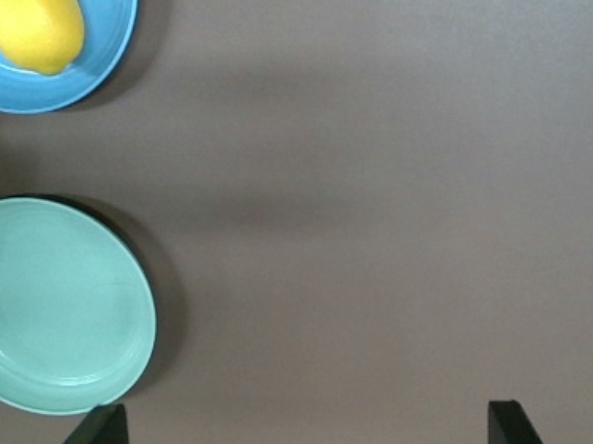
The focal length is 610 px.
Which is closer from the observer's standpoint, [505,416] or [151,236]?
[505,416]

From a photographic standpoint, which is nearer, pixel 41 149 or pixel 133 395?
pixel 41 149

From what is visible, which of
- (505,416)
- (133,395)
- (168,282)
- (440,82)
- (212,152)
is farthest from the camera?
(133,395)

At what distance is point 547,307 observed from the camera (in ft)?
1.60

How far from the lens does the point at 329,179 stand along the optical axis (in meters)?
0.48

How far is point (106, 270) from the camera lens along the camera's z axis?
529 mm

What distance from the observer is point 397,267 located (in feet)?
1.63

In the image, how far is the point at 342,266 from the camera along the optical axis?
0.50m

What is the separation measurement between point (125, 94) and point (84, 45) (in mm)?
47

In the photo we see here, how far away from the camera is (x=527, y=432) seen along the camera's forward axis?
0.13m

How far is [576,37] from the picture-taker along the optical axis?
42.2 cm

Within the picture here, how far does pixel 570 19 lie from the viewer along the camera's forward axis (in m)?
0.42

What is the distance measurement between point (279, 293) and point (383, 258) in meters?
0.09

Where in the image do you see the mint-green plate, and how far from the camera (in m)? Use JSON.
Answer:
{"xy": [38, 304], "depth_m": 0.550}

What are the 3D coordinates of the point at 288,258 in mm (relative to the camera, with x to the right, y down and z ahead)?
(-6, 30, 510)

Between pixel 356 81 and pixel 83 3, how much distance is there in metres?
0.21

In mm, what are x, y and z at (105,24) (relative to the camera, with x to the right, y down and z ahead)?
(-142, -147, 460)

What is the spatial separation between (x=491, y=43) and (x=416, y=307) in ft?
0.72
